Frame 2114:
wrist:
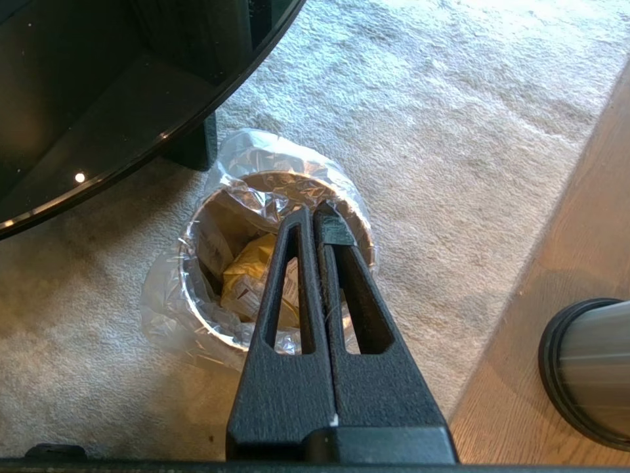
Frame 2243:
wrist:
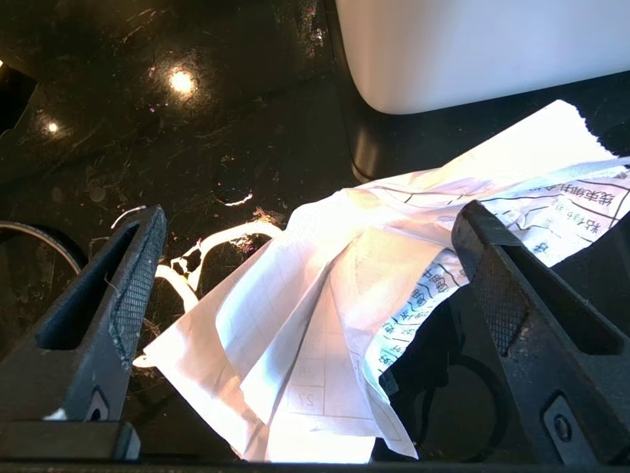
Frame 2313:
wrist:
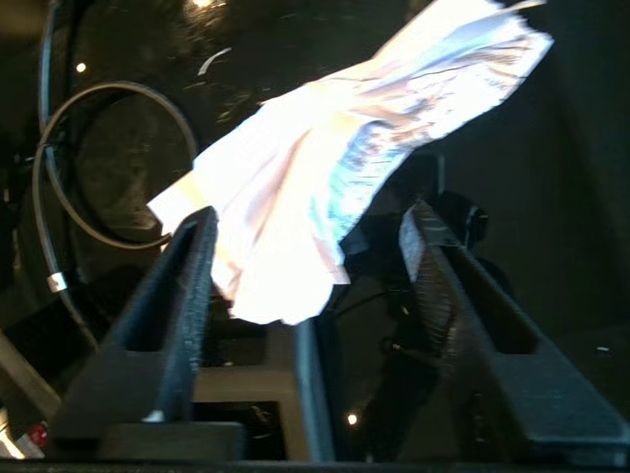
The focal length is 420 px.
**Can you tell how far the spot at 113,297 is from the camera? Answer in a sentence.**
From the look of it, the spot at 113,297 is 25 centimetres from the camera.

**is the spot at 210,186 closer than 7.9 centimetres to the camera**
Nope.

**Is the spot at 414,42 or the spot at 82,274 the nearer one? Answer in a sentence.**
Checking the spot at 414,42 against the spot at 82,274, the one with less depth is the spot at 414,42.

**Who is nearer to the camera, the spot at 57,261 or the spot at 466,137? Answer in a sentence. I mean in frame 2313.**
Of the spot at 57,261 and the spot at 466,137, the lower depth value goes to the spot at 466,137.

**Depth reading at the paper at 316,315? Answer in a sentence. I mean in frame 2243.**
Relative to the camera, the paper at 316,315 sits at a depth of 12 centimetres.

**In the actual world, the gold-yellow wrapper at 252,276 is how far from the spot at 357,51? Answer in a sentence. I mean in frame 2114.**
A straight line from the gold-yellow wrapper at 252,276 to the spot at 357,51 would be 59 centimetres long.

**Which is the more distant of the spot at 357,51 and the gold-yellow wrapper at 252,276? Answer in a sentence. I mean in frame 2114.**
Out of the spot at 357,51 and the gold-yellow wrapper at 252,276, the one further from the camera is the spot at 357,51.

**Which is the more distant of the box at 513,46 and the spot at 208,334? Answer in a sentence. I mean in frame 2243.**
Between the box at 513,46 and the spot at 208,334, the object deeper in the scene is the spot at 208,334.

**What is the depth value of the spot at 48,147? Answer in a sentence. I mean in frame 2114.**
The depth of the spot at 48,147 is 31 centimetres.

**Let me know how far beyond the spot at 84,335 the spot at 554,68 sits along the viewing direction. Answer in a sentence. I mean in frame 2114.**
The spot at 554,68 is farther from the camera than the spot at 84,335 by 20 centimetres.

